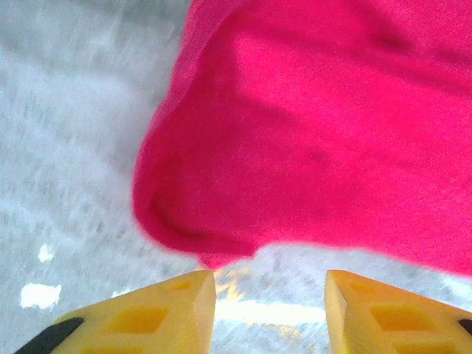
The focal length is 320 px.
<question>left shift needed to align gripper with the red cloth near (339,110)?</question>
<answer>no</answer>
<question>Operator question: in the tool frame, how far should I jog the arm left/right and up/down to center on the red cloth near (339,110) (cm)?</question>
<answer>3.1 to the right and 3.3 up</answer>
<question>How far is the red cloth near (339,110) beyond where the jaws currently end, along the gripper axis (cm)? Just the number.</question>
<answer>7.2</answer>
